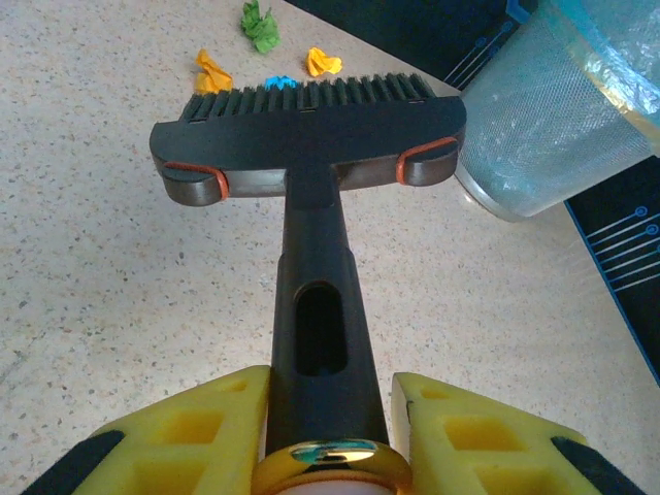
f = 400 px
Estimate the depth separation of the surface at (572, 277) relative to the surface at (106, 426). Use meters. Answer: 0.558
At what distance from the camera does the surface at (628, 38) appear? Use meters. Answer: 0.384
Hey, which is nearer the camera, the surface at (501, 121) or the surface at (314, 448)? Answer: surface at (314, 448)
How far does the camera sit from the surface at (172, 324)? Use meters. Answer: 0.258
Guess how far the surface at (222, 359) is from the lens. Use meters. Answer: 0.265
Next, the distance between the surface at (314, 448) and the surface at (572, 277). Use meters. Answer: 0.674
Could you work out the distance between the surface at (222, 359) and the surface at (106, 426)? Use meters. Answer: 0.207
